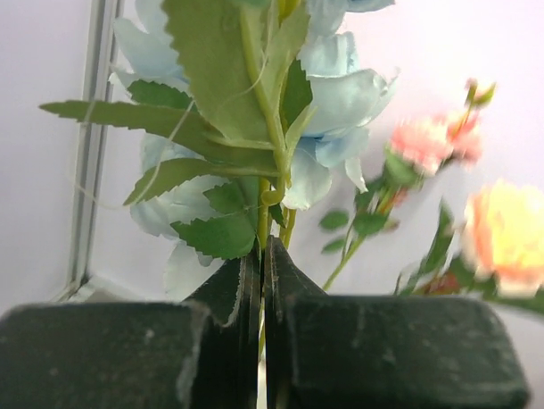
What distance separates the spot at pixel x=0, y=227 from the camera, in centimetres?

about 45.5cm

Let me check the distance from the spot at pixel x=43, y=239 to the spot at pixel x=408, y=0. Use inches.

about 24.7in

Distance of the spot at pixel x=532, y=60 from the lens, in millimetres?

about 423mm

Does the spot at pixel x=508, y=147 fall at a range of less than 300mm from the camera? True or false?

false

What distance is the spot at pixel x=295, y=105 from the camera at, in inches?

about 4.1in

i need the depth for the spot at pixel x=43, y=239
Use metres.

about 0.553m

